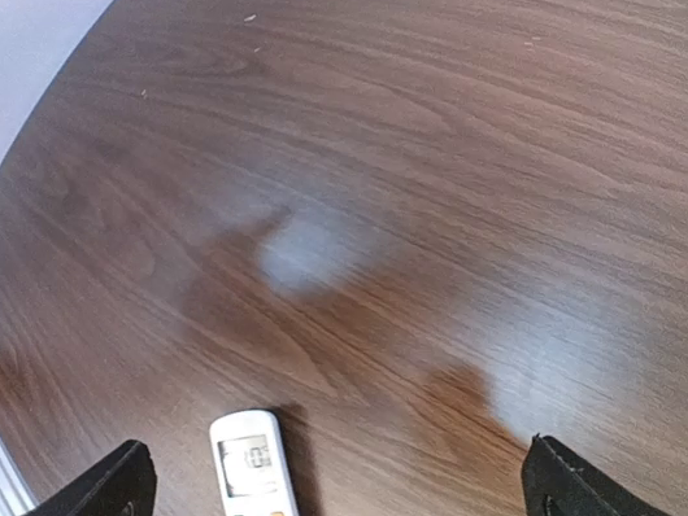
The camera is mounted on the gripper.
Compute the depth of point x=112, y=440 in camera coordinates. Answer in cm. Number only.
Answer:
29.7
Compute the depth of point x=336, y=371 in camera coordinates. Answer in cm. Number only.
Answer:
25.9
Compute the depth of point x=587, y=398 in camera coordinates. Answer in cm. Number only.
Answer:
20.6
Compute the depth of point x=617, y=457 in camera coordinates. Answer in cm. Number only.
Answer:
19.0
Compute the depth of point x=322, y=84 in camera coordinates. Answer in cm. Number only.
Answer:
33.4
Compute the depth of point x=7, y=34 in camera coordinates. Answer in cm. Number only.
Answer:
47.2
